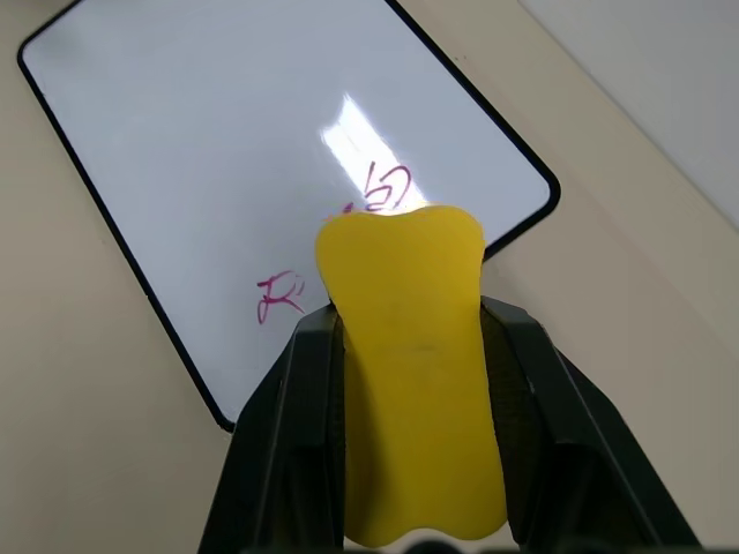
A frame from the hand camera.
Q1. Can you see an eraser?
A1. yes

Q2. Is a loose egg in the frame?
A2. no

